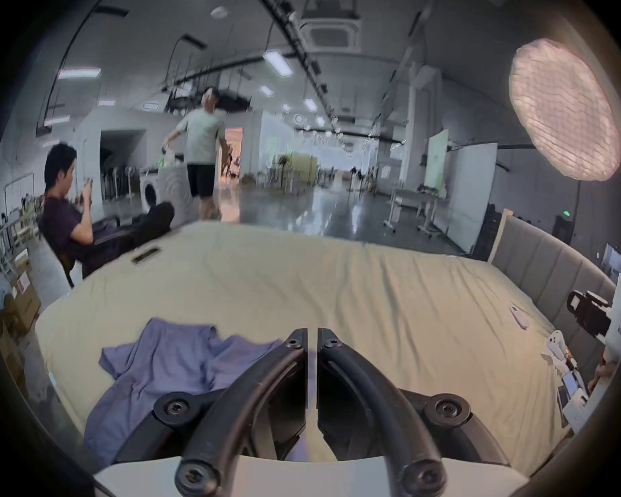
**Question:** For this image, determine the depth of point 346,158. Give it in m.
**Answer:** 6.47 m

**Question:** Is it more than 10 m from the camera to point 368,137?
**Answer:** no

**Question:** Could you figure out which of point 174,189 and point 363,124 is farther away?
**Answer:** point 363,124

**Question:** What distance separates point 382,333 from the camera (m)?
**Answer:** 0.43 m

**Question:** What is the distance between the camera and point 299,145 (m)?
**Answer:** 6.66 m

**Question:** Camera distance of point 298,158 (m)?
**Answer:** 6.32 m

